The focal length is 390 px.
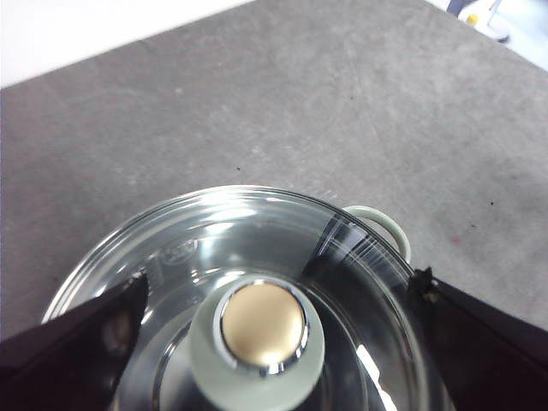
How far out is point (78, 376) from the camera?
9.2 centimetres

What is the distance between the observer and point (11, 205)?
42.5cm

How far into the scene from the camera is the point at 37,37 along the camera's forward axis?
0.499m

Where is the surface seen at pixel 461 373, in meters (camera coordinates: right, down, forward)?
(0.048, 0.045, 0.104)

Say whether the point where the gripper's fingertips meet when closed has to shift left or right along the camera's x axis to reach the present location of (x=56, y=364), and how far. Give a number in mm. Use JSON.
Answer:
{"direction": "left", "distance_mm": 48}

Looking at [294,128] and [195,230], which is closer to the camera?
[195,230]

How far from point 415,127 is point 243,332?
18.89 inches

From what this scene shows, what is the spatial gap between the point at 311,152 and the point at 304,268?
243mm

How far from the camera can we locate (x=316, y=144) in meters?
0.524

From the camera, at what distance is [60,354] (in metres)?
0.086

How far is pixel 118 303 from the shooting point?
108mm

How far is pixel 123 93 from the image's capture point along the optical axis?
526mm

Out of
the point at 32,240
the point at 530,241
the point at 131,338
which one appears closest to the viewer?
the point at 131,338

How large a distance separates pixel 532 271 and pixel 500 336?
44.8 cm

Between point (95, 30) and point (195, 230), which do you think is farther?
point (95, 30)

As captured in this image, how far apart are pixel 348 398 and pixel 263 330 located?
0.120 meters

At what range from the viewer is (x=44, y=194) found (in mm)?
434

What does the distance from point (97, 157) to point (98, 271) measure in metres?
0.253

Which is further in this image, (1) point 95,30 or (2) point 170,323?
(1) point 95,30

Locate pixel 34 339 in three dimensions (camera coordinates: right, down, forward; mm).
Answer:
(-54, 30, 87)

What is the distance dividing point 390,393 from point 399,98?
0.475 meters

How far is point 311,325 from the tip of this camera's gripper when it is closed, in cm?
8.4

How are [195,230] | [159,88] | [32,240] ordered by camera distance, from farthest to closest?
[159,88]
[32,240]
[195,230]

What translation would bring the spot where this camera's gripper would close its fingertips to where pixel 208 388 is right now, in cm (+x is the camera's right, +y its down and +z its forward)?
(-3.6, 6.5, 6.3)

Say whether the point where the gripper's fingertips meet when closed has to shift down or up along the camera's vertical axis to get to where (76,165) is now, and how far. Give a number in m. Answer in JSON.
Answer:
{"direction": "up", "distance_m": 0.074}

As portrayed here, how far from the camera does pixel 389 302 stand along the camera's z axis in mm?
277

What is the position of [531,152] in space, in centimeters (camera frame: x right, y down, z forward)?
(37.1, -7.9, 57.7)
